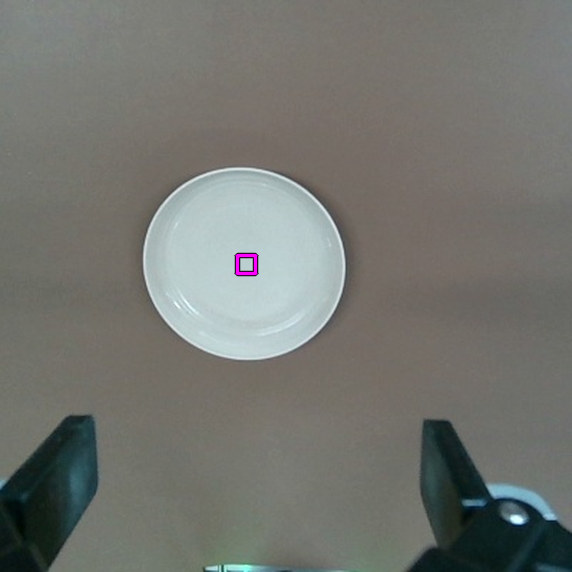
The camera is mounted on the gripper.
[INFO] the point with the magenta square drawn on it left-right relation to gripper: left
